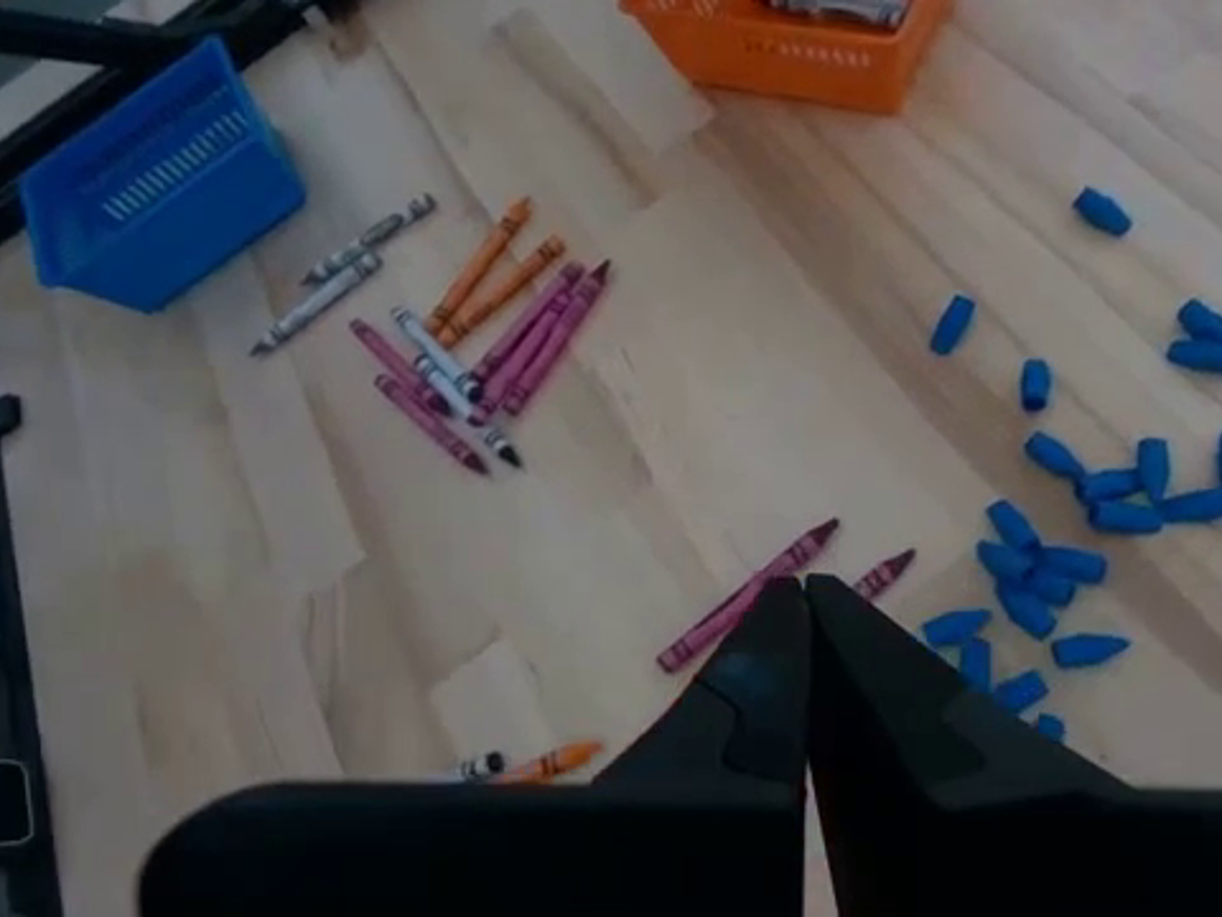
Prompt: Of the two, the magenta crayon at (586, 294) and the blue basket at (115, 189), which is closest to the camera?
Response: the magenta crayon

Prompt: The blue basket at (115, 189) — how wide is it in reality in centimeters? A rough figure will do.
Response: about 15 cm

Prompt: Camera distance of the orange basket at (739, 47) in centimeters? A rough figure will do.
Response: about 41 cm

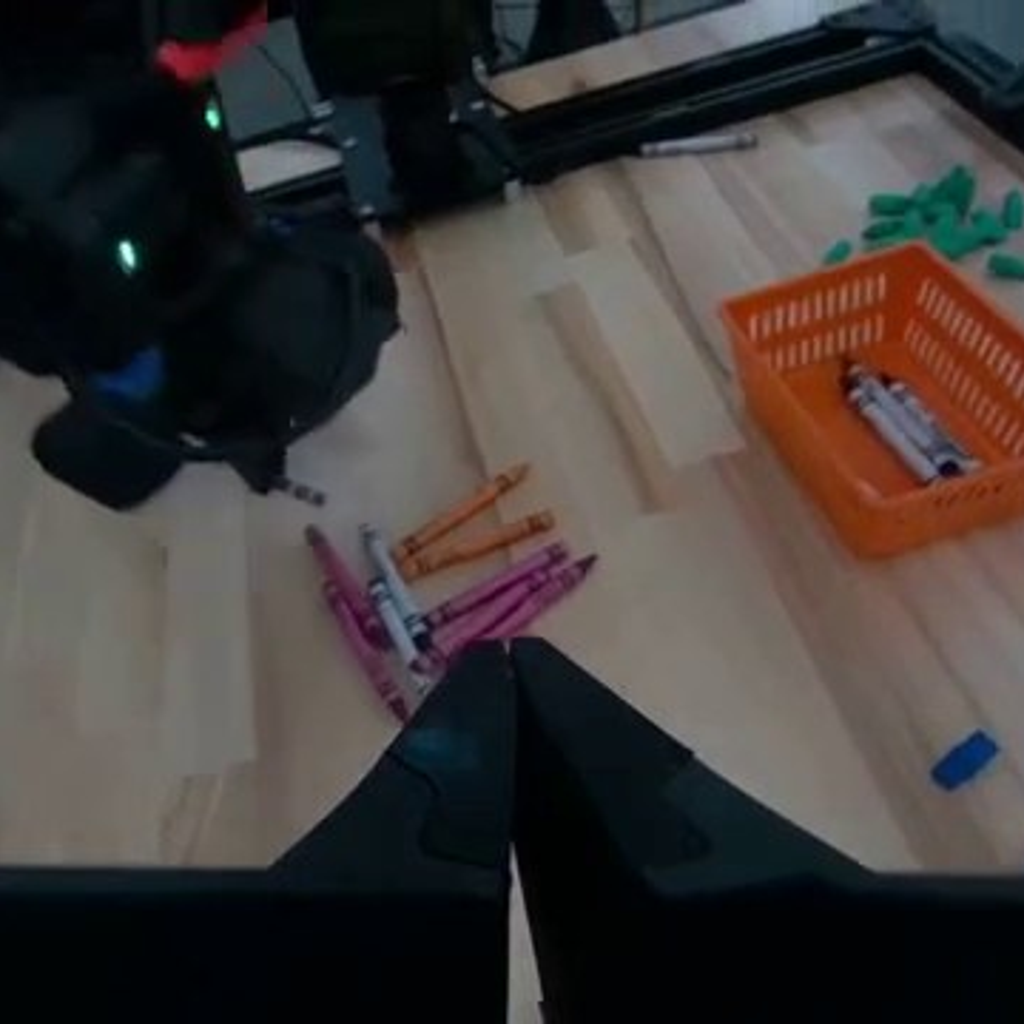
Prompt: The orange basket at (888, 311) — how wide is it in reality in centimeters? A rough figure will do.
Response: about 12 cm

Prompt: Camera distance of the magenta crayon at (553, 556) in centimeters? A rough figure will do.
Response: about 46 cm

